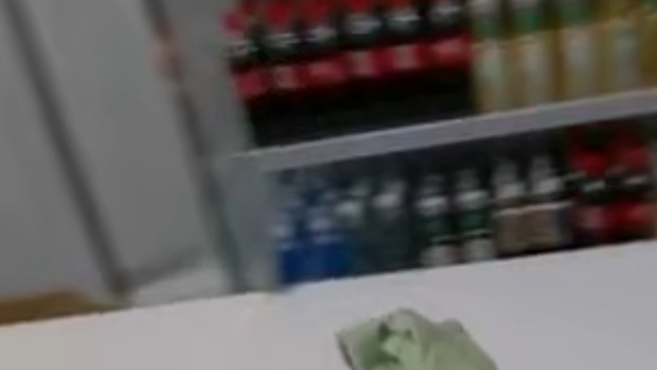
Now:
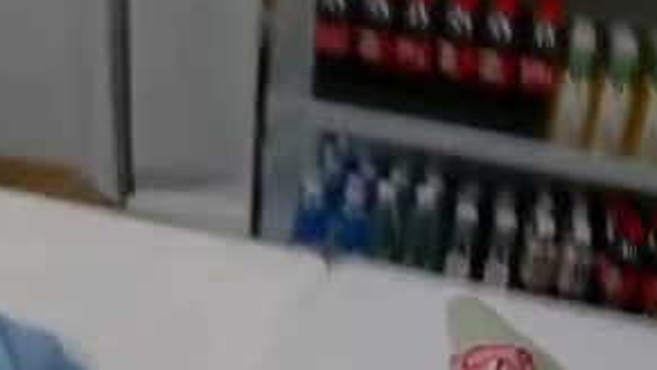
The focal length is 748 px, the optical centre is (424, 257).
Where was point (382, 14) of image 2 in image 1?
[290, 45]
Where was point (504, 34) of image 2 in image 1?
[408, 23]
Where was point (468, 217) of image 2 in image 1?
[436, 207]
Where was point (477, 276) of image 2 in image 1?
[460, 259]
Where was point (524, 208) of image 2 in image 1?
[487, 180]
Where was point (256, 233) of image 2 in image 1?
[242, 291]
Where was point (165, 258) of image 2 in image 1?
[123, 343]
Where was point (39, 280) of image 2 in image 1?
out of view
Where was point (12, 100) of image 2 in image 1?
out of view
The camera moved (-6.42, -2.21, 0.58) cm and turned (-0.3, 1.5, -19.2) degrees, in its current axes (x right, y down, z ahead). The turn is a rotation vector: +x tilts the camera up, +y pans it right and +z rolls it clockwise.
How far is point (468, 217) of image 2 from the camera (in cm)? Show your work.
Match in image 1: (436, 207)
Lens distortion: small
Corrected for the turn = (436, 207) rotated by (0.3, -1.5, 19.2) degrees = (433, 207)
Shift in x = 433 - 468 = -35 px
Pixels from centre = 433 - 424 = 9 px
Depth = (focal length * move right - pixels from centre * move ahead) / shift = (748 * (-6.42) - 9 * 0.58) / (-35) = (-4802.16 - 5.22) / (-35) = -4807.38 / (-35) = 137.4 cm
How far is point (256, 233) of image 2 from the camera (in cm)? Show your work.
Match in image 1: (242, 291)
Lens distortion: small
Corrected for the turn = (242, 291) rotated by (0.3, -1.5, 19.2) degrees = (221, 222)
Shift in x = 221 - 256 = -35 px
Pixels from centre = 221 - 424 = -203 px
Depth = (focal length * move right - pixels from centre * move ahead) / shift = (748 * (-6.42) - (-203) * 0.58) / (-35) = (-4802.16 - (-117.74)) / (-35) = -4684.42 / (-35) = 133.8 cm
